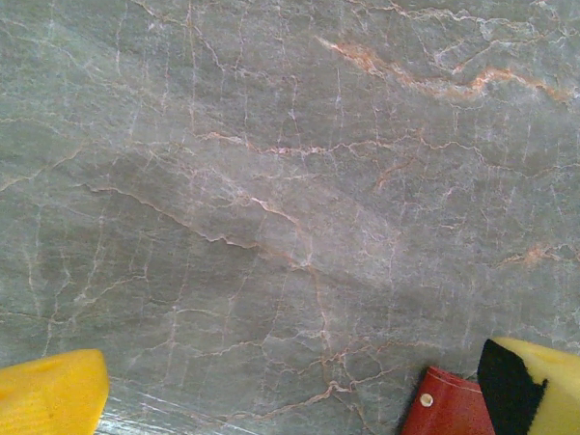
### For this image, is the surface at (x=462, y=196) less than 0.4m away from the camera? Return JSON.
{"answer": true}

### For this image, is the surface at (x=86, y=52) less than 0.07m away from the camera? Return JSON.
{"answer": false}

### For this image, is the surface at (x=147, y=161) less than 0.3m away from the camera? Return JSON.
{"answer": true}

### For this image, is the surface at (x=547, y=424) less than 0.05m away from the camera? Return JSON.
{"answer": false}

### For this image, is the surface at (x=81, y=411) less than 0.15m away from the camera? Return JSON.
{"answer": true}

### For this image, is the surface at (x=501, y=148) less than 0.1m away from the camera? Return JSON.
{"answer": false}

